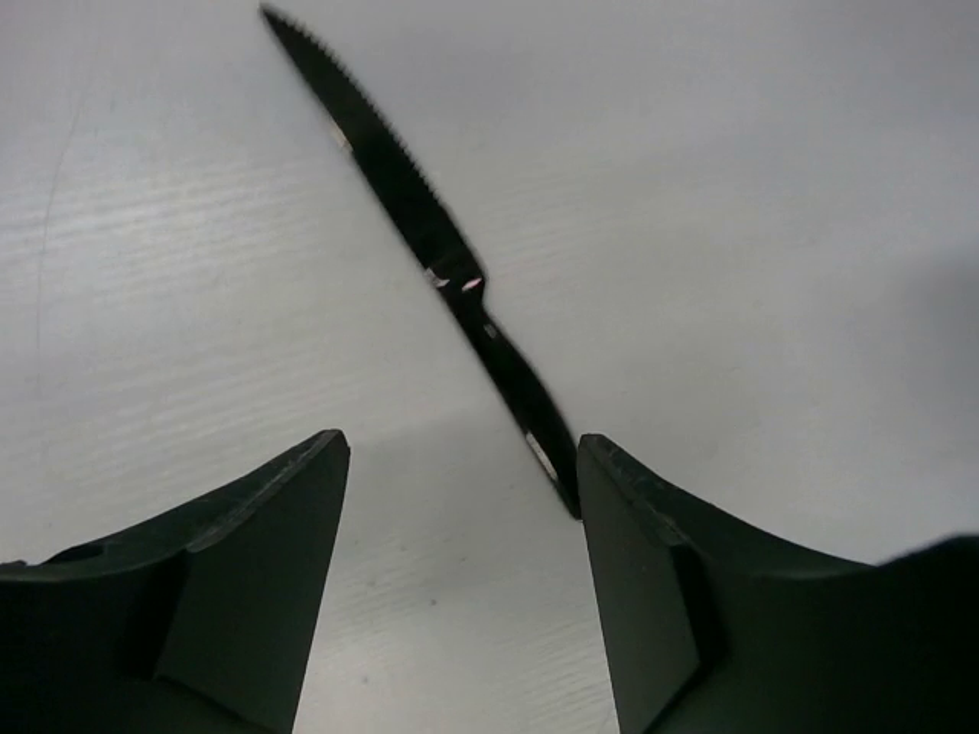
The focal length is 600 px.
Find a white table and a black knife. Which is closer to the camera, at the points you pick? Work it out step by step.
White table: at (735, 214), depth ≈ 24.2 cm
Black knife: at (436, 253), depth ≈ 21.9 cm
Comparison: 21.9 < 24.2
Answer: black knife
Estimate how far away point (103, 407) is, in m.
0.201
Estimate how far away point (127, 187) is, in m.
0.196
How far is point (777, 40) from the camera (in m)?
0.239
